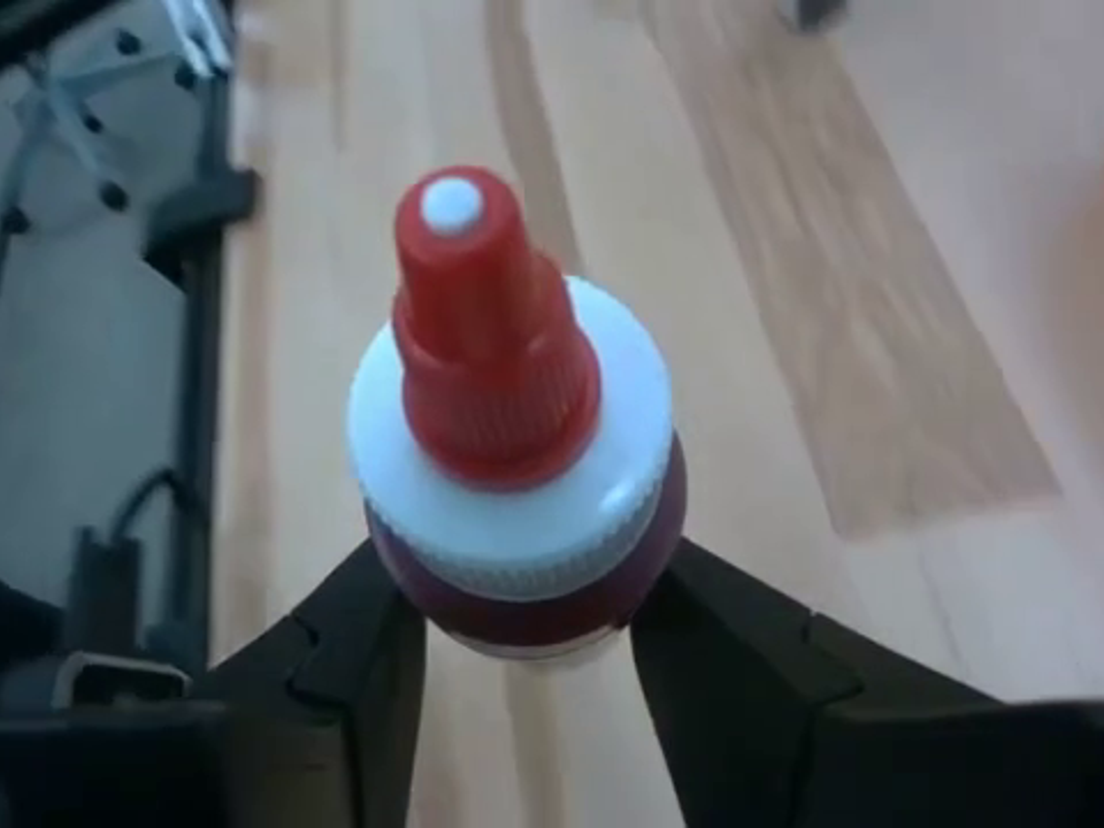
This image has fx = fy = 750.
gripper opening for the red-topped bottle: 3.1 cm
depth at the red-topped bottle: 6.2 cm
